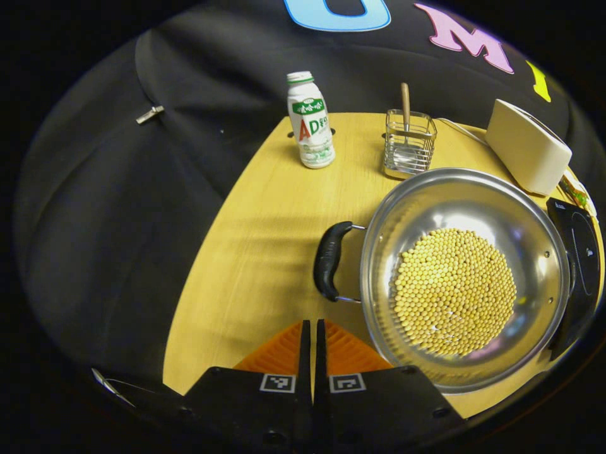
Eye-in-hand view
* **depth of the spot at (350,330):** 0.18 meters
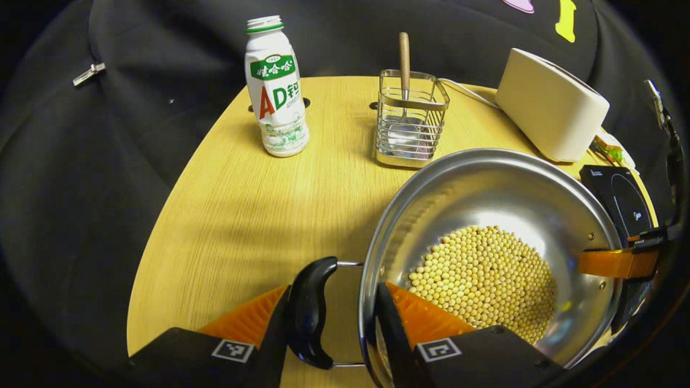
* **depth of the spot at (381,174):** 0.28 meters
